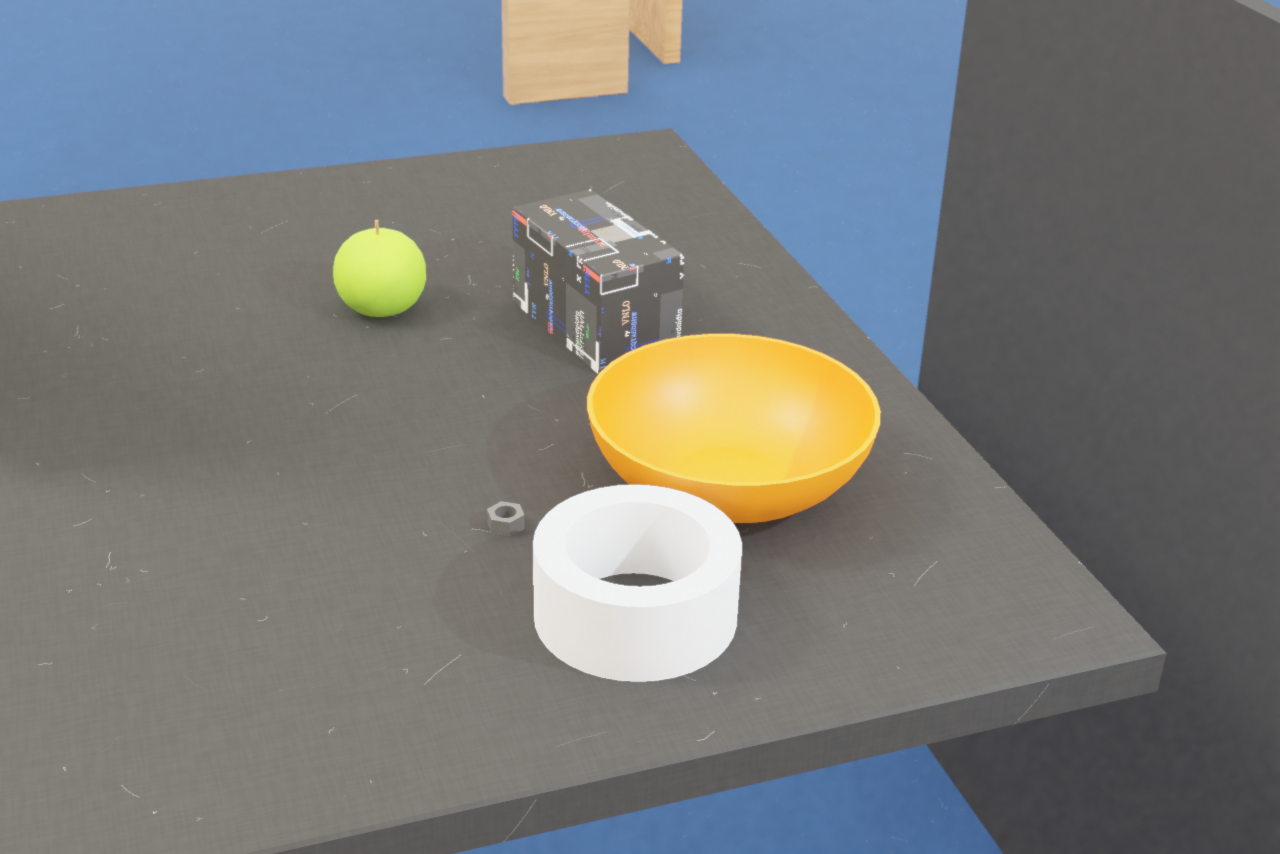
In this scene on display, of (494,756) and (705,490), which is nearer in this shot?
(494,756)

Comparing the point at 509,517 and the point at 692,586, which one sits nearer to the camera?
the point at 692,586

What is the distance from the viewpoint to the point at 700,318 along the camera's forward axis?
120.8cm

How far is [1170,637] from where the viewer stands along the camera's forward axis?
4.607 ft

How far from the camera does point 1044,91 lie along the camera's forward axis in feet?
4.78

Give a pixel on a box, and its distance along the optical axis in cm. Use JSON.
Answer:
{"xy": [595, 277], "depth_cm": 110.3}

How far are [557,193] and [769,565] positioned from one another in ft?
1.71

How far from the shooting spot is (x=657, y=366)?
1.06 meters

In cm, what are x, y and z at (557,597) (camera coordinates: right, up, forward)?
(-4.2, -8.7, 86.5)

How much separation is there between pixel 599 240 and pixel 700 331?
104 millimetres

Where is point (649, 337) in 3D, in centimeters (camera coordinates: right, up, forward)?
(0.6, 6.0, 114.1)

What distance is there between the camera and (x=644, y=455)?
1.03 meters

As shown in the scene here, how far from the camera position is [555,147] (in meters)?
1.47

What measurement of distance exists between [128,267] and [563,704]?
1.908 feet

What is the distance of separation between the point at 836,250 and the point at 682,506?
81.97 inches

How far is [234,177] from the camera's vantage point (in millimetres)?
1396

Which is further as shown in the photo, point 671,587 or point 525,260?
point 525,260

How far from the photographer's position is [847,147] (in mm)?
3346
